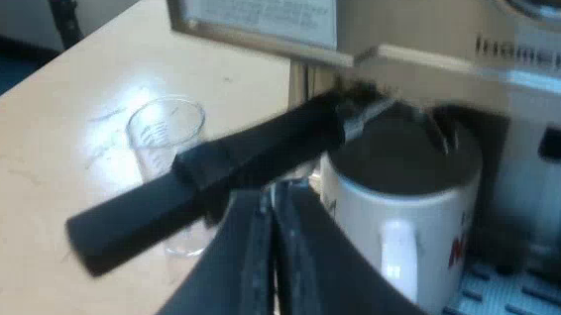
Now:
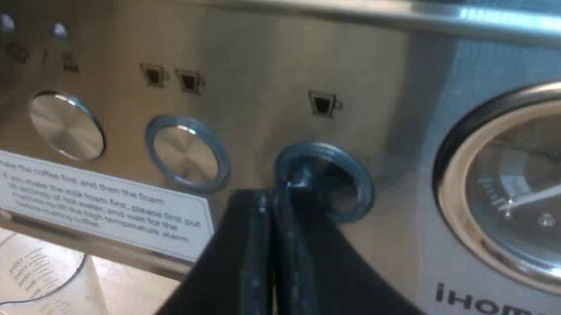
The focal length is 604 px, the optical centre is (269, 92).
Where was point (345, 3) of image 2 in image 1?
out of view
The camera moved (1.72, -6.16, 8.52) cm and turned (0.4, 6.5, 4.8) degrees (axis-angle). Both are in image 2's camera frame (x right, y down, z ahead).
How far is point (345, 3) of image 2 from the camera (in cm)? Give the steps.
In image 1: out of view, so can't triangulate
Estimated depth ≈ 9.9 cm
